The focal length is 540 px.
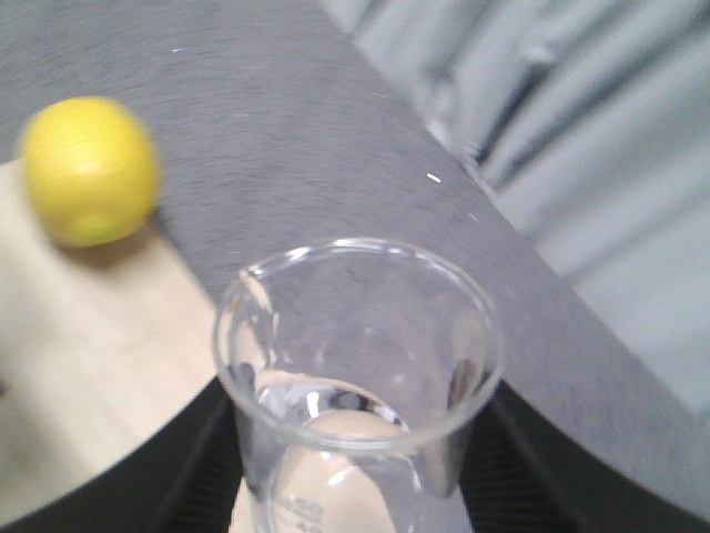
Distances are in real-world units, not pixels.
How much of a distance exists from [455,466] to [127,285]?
0.239m

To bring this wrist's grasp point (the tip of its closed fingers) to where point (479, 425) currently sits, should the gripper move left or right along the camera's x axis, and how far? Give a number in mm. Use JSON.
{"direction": "right", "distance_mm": 21}

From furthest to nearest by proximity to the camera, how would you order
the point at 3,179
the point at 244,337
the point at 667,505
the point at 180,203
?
the point at 180,203 → the point at 3,179 → the point at 244,337 → the point at 667,505

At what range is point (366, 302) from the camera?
0.116m

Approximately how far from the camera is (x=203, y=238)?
362mm

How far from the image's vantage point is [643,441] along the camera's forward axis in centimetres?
47.1

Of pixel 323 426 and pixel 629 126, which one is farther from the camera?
pixel 629 126

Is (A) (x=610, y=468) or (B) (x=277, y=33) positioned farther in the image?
(B) (x=277, y=33)

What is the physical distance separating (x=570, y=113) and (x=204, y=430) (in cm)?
45.5

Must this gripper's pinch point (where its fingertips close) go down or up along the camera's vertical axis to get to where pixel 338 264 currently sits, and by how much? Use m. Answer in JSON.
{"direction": "up", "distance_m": 0.030}

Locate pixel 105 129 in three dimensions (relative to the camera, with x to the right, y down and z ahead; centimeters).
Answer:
(-12.3, -6.1, 26.5)

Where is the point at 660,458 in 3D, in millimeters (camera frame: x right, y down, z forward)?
(258, 174, 469)

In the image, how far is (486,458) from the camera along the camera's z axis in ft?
0.307

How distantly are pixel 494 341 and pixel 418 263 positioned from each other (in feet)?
0.067

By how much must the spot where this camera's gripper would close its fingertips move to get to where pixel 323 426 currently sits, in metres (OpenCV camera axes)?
(-0.009, 0.008, 0.010)

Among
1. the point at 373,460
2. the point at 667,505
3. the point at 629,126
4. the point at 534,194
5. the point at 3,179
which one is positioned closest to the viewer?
the point at 667,505

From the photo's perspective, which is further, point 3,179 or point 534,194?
point 534,194

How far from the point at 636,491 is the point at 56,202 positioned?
25.7 centimetres

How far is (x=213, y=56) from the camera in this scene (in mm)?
464

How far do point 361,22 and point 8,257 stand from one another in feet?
1.407

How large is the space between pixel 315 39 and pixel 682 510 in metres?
0.550

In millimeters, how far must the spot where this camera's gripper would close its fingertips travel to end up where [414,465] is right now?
18

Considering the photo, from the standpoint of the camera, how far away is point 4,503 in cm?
22.6

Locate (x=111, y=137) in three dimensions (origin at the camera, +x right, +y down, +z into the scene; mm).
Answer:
(-119, -57, 264)

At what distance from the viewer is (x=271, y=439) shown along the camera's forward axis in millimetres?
113

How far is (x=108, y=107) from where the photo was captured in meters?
0.280

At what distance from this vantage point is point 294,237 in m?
0.403
